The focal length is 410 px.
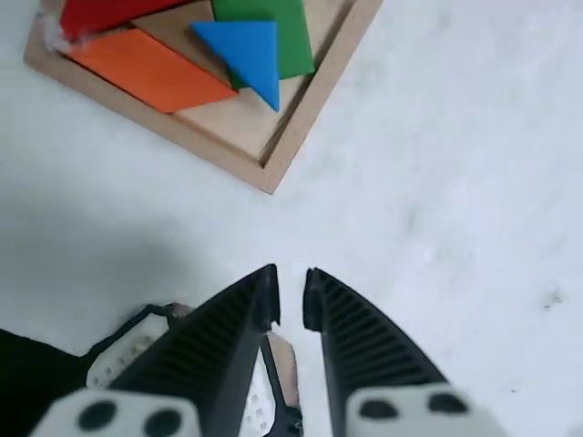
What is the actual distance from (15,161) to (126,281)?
80 mm

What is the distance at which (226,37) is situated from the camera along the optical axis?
16.6 cm

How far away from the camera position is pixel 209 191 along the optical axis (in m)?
0.207

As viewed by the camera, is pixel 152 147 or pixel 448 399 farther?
pixel 152 147

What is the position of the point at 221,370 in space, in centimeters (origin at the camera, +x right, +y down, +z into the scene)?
(-1.4, 3.4, 8.8)

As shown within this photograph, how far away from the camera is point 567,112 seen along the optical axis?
19.2 centimetres

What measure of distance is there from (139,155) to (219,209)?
4.6 cm

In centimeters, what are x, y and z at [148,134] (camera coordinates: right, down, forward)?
(-6.5, -3.7, 19.6)

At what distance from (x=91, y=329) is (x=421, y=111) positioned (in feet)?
0.700

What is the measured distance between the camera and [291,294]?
230 mm

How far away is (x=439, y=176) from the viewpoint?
20.3 cm

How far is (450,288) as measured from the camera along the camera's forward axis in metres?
0.228

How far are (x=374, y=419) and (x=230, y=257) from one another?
6.13 inches

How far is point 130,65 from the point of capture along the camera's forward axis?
6.87 inches

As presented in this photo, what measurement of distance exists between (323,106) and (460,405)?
0.144 m

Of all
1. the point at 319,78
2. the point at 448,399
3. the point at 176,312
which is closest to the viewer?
the point at 448,399

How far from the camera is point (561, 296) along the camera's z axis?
9.07 inches

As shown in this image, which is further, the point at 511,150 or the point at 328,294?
the point at 511,150

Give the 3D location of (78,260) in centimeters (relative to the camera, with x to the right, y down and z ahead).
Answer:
(-11.1, 2.6, 22.1)

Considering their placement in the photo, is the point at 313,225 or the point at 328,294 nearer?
the point at 328,294

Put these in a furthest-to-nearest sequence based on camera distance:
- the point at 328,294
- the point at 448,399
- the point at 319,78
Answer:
1. the point at 319,78
2. the point at 328,294
3. the point at 448,399

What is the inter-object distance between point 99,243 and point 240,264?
7.4 centimetres

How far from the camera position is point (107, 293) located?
230 millimetres
